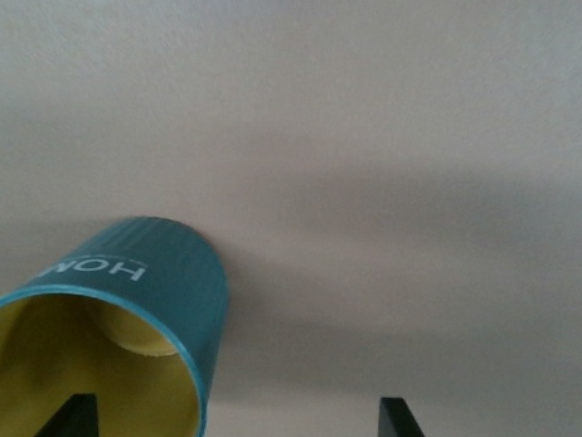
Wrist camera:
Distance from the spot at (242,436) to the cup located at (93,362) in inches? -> 3.6 inches
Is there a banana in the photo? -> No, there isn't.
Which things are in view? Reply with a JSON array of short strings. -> ["teal cup with a yellow inside", "plain pale surface", "two dark gripper fingertips"]
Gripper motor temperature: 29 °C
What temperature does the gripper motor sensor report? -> The gripper motor sensor reports 29 °C.
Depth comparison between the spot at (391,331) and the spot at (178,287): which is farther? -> the spot at (391,331)
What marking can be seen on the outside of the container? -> It has pale lettering, partly cut off and upside down in this view.
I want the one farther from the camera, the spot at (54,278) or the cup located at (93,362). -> the cup located at (93,362)
